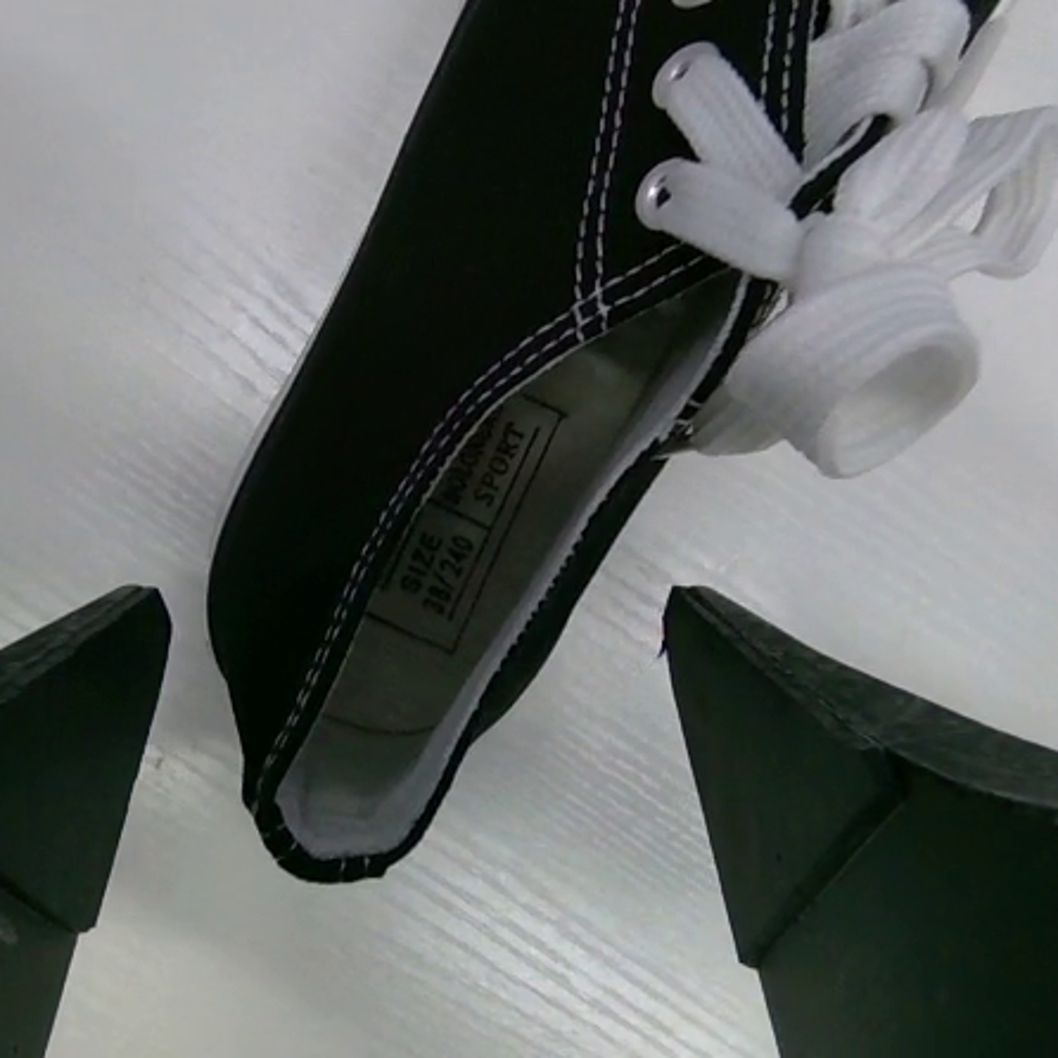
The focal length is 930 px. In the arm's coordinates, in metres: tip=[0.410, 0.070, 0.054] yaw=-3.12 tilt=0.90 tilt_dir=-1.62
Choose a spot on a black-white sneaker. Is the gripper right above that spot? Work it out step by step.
Black-white sneaker: pixel (572, 304)
Going straight down, the gripper lands at: (407, 589)
Gap right in the image ≈ 0.020 m
Gap up in the image ≈ 0.043 m
Image right, in the arm's axes = (cos(yaw), sin(yaw)) = (cos(-3.12), sin(-3.12)) = (-1.000, -0.022)
Image up, in the arm's axes = (-sin(yaw), cos(yaw)) = (0.022, -1.000)
Move = gap right × image right + gap up × image up = 0.020 × (-1.000, -0.022) + 0.043 × (0.022, -1.000) = (-0.019, -0.043) m
New position = tip + move = (0.410, 0.070) + (-0.019, -0.043) = (0.391, 0.027) m
Distance to move = √((-0.019)² + (-0.043)²) = 0.047 m
Lined up (within 0.02 m)? 0.047 ≥ 0.02, so no
